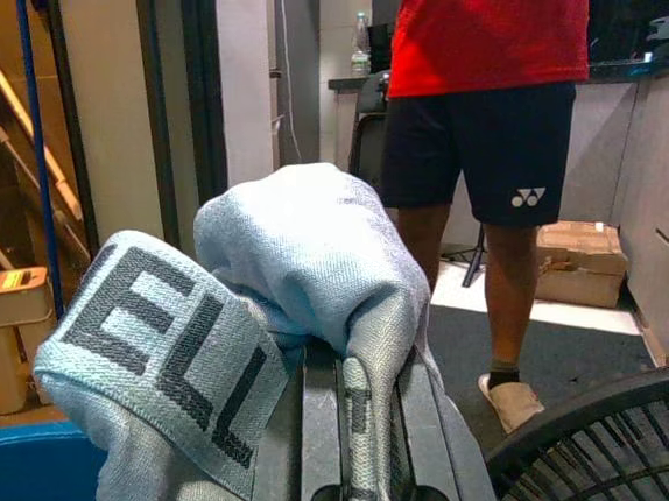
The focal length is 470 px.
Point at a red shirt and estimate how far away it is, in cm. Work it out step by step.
Position in the image: (455, 46)
Opposite edges: (393, 48), (586, 48)
Size in the image = 586 − 393 = 193 px
Real size ≈ 34.3 cm
Depth = focal length × real size ÷ size in the image = 470 × 34.3 ÷ 193 = 83.5 cm
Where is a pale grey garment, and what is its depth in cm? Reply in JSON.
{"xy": [302, 239], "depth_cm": 9.4}
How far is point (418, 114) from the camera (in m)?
0.925
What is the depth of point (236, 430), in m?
0.090
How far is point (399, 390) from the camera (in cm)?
8.4
